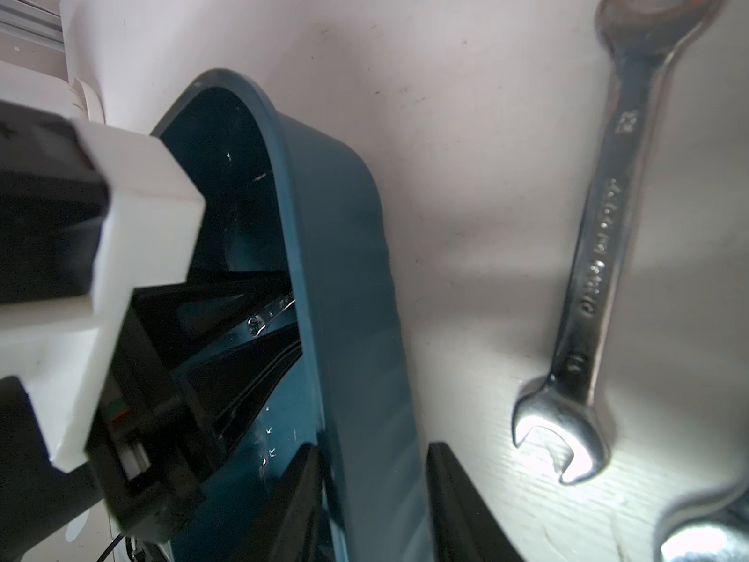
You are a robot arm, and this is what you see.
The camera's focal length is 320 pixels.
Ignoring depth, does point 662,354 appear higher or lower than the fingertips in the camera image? In the camera image, point 662,354 appears higher than the fingertips.
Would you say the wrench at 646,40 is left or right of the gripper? Going by the photo, right.
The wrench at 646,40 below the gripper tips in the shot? No.
